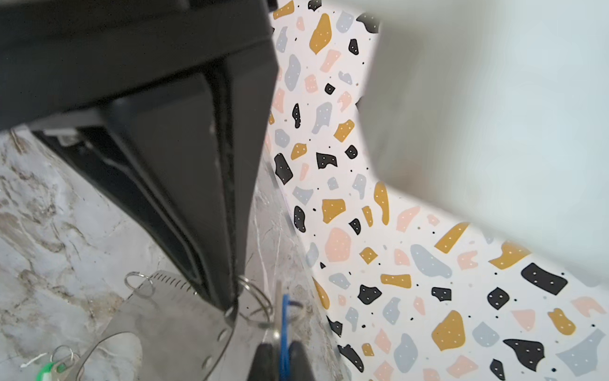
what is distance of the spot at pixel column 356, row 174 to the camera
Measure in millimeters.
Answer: That's 559 millimeters.
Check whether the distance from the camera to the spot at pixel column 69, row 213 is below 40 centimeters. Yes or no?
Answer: Yes
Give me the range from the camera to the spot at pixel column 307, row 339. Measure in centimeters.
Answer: About 52.1 centimeters from the camera.
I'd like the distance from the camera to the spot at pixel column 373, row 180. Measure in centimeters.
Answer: About 54.5 centimeters from the camera.
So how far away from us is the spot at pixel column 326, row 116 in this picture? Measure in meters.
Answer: Looks like 0.576 meters.
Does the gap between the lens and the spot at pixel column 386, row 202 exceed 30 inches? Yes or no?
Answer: No
